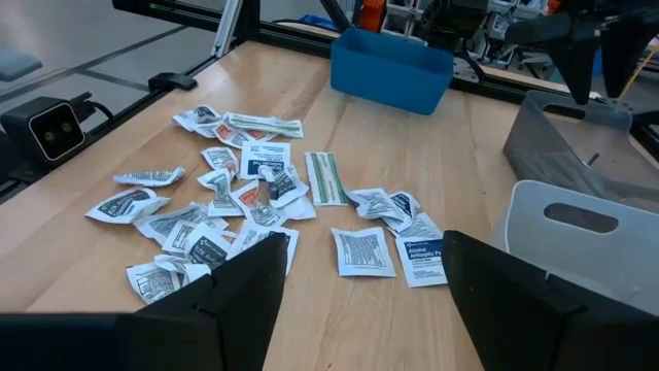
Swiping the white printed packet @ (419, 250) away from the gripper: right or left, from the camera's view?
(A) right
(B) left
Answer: (A)
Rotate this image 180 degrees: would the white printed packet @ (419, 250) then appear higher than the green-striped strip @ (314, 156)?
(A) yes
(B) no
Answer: (A)
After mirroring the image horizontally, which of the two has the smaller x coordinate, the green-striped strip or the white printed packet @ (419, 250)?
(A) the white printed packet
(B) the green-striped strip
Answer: (A)
